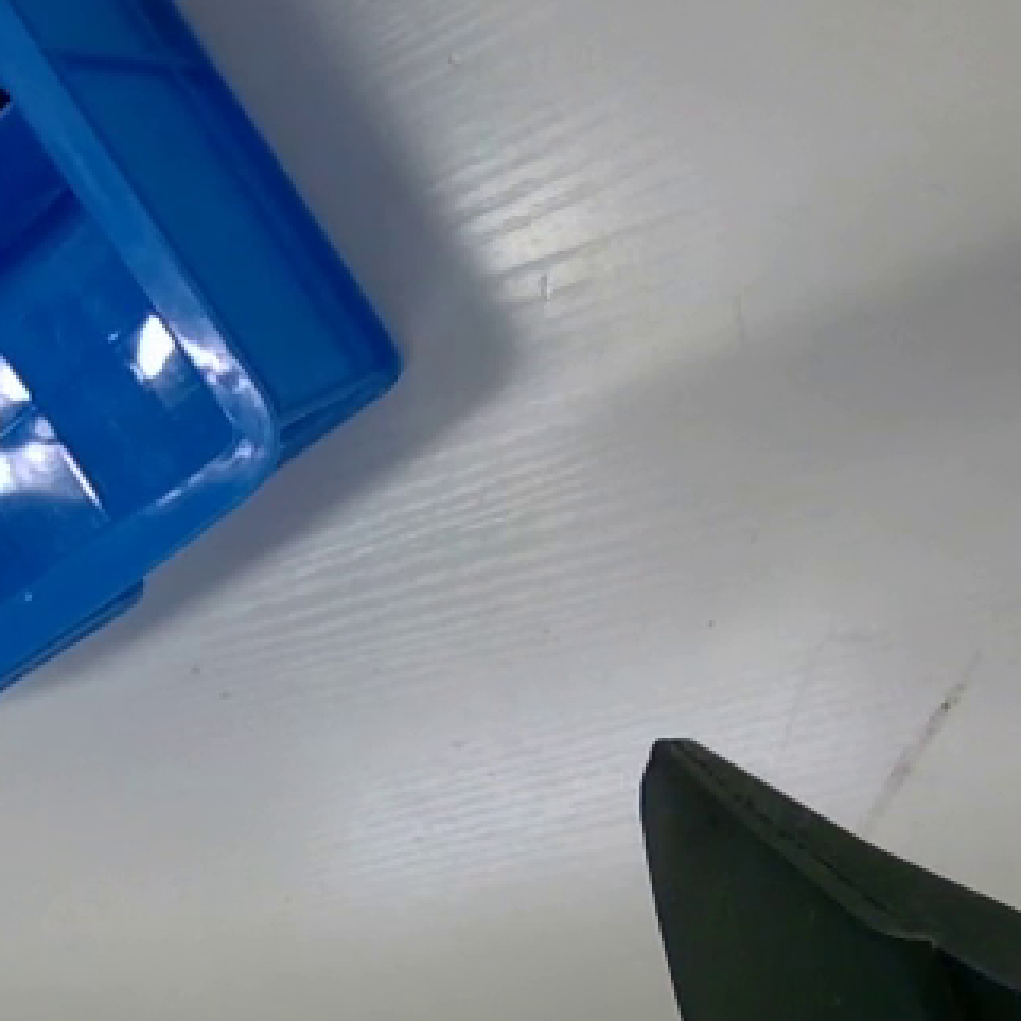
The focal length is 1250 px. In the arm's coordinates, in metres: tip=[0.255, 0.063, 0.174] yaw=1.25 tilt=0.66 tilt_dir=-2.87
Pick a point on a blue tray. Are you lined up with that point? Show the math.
Blue tray: at (58, 341)
Going straight down, the gripper lands at: (588, 477)
Offset right in the picture ~ -0.139 m
Offset up in the picture ~ 0.024 m
Picture right, in the arm's axes = (cos(yaw), sin(yaw)) = (cos(1.25), sin(1.25)) = (0.315, 0.949)
Picture up, in the arm's axes = (-sin(yaw), cos(yaw)) = (-0.949, 0.315)
Move = offset right * picture right + offset up * picture up = -0.139 * (0.315, 0.949) + 0.024 * (-0.949, 0.315) = (-0.067, -0.124) m
Target = tip + move = (0.255, 0.063) + (-0.067, -0.124) = (0.188, -0.061) m
Distance to move = sqrt((-0.067)**2 + (-0.124)**2) = 0.141 m
Lined up (within 0.02 m)? 0.141 >= 0.02, so no
